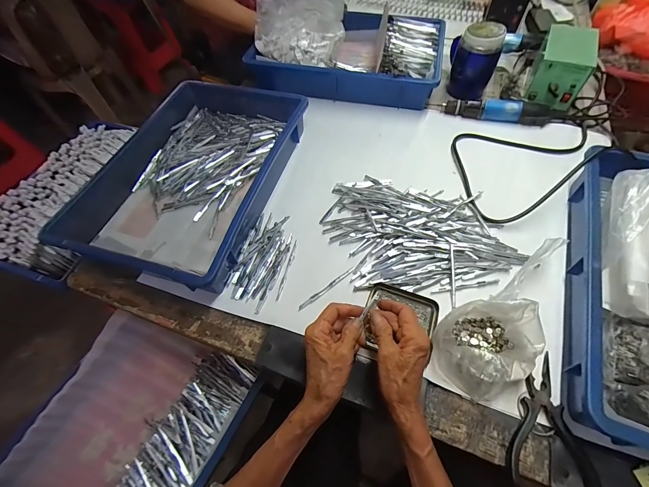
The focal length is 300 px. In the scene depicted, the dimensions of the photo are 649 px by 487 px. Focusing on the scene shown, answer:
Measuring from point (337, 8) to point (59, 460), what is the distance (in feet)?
3.495

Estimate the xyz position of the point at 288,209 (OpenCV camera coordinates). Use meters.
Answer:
(-0.064, -0.061, 0.545)

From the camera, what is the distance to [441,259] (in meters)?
0.468

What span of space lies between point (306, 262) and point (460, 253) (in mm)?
242

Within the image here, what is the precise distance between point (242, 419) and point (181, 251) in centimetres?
28.9

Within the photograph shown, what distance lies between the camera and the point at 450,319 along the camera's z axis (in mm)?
390

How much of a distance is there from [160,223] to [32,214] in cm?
40.8

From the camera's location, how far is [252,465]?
31.7cm

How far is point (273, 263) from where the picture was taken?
47.7 cm

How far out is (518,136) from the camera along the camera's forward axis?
0.629m

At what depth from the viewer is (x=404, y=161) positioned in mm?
621

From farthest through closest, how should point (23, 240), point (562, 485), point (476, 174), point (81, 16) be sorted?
1. point (81, 16)
2. point (23, 240)
3. point (476, 174)
4. point (562, 485)

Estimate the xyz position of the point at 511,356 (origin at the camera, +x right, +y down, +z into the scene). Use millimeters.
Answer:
(238, 144, 384)

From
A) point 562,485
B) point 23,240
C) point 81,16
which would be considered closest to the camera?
point 562,485

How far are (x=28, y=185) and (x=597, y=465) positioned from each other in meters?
1.113

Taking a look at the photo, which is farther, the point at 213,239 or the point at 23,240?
the point at 23,240

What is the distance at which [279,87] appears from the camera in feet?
2.275

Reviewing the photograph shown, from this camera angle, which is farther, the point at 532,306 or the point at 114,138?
the point at 114,138

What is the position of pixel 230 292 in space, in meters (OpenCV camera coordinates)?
(-0.144, 0.075, 0.463)

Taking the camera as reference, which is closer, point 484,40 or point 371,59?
point 484,40

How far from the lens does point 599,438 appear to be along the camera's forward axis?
34.1 cm

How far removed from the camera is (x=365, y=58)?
2.714ft

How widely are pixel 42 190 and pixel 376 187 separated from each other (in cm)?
79.7
